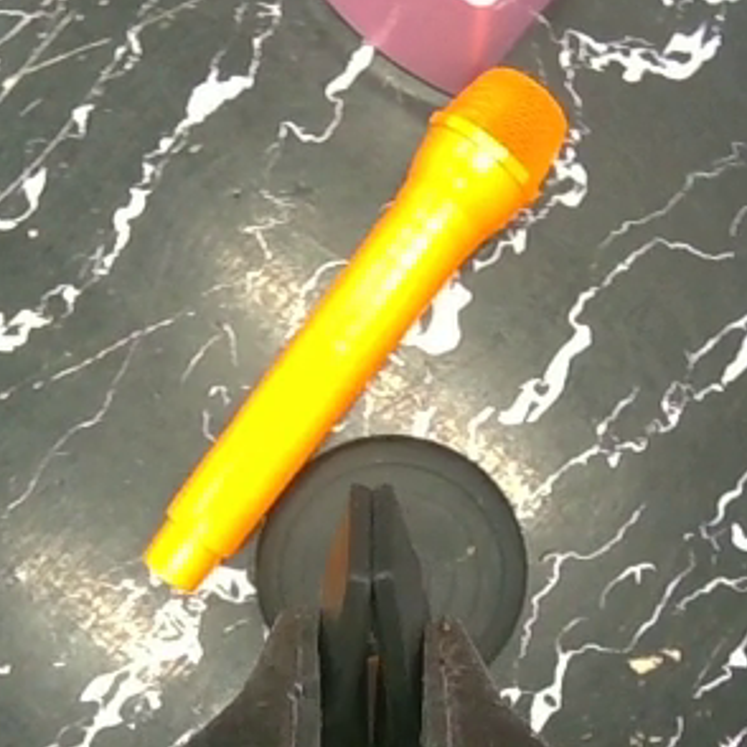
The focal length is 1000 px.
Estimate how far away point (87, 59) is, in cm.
39.7
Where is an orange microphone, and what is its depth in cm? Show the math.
Pixel: (491, 148)
Edges: (190, 589), (534, 83)
Apparent span = √((534 − 190)² + (589 − 83)²) = 612 px
Actual span ≈ 22.9 cm
Depth = focal length × actual span / apparent span = 1000 × 22.9 / 612 = 37.4 cm
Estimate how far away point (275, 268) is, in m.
0.405
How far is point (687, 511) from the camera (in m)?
0.418
